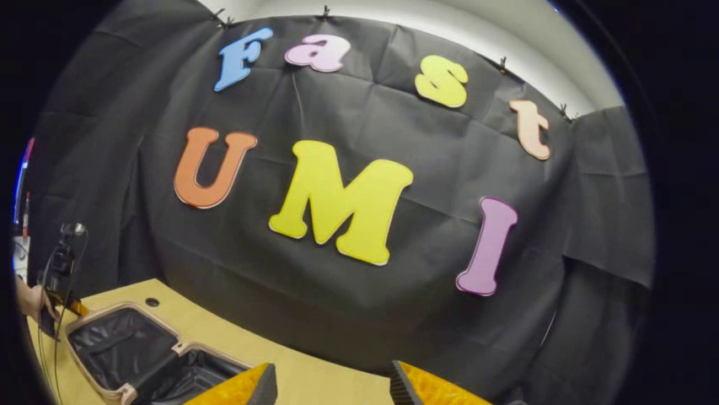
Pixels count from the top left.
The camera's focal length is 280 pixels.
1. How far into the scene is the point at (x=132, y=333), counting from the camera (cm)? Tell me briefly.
40.7 centimeters, roughly.
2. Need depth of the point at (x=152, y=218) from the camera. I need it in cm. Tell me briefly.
About 79.1 centimeters.
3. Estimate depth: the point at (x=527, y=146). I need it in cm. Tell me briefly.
About 82.2 centimeters.
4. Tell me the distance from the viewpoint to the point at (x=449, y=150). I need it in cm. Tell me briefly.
Roughly 79.7 centimeters from the viewpoint.
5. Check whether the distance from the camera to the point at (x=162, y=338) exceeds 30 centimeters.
yes
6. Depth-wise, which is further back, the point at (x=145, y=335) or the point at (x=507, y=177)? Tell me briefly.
Probably the point at (x=507, y=177).
